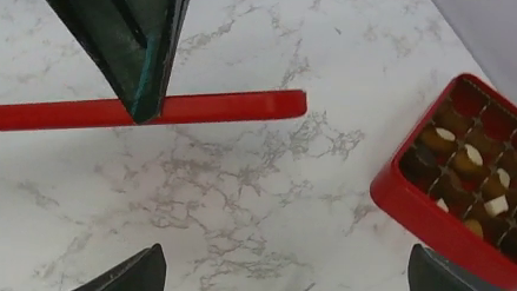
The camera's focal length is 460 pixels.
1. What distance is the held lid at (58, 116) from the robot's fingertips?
149 mm.
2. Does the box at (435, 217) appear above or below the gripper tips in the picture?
Above.
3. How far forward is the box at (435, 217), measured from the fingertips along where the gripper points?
188 mm.
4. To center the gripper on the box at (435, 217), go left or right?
Right.
